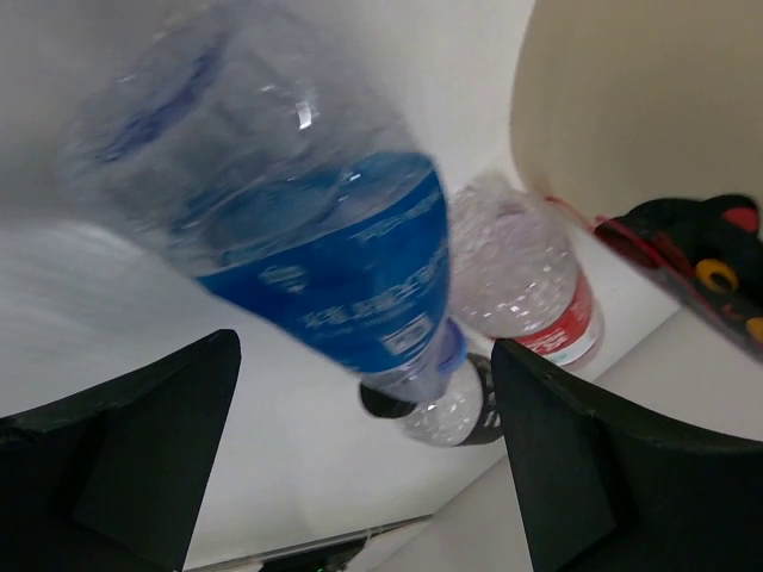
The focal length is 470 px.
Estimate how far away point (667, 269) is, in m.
0.17
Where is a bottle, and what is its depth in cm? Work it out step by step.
Position in the image: (327, 265)
Opposite edges: (125, 72), (448, 277)
Size in the image = √((448 − 125)² + (277 − 72)²) = 383 px
Physical size ≈ 10.0 cm
Distance from the camera = focal length × physical size / size in the image = 470 × 10.0 / 383 = 12.3 cm
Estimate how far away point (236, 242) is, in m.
0.12
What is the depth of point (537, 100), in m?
0.18
